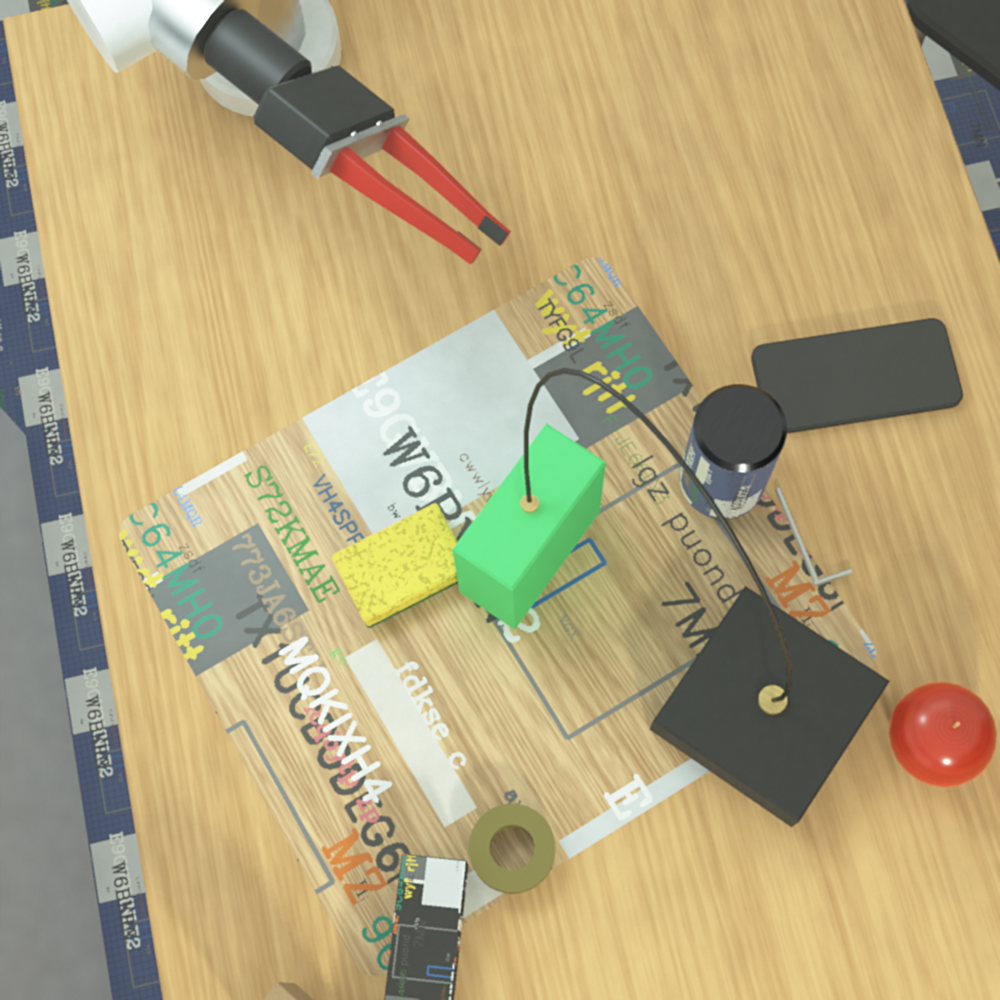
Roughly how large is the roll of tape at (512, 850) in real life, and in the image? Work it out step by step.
Real span ≈ 6.3 cm
Opposite edges: (512, 803), (512, 893)
Span in the image = 893 - 803 = 90 px
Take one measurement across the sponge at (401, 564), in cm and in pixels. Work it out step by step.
Real span ≈ 6.1 cm
Opposite edges: (384, 529), (420, 601)
Span in the image = sqrt((420 - 384)^2 + (601 - 529)^2) = 80 px
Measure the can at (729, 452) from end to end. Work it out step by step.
Real span ≈ 8.7 cm
Opposite edges: (711, 494), (758, 388)
Span in the image = sqrt((758 - 711)^2 + (494 - 388)^2) = 116 px
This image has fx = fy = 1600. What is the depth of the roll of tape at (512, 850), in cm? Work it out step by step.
Depth = focal length * real span / span in the image = 1600 * 6.3 / 90 = 112.0 cm
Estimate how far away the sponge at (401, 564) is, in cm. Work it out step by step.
Depth = focal length * real span / span in the image = 1600 * 6.1 / 80 = 122.0 cm
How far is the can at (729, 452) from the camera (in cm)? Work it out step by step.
Depth = focal length * real span / span in the image = 1600 * 8.7 / 116 = 120.0 cm
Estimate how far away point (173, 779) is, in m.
1.176
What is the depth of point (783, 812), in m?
1.125
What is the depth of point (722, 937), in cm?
113.3
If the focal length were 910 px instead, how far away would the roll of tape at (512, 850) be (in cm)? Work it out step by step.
Depth = focal length * real span / span in the image = 910 * 6.3 / 90 = 63.7 cm
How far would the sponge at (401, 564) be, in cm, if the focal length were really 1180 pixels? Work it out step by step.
Depth = focal length * real span / span in the image = 1180 * 6.1 / 80 = 90.0 cm
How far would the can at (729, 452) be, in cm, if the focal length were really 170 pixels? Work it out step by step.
Depth = focal length * real span / span in the image = 170 * 8.7 / 116 = 12.7 cm
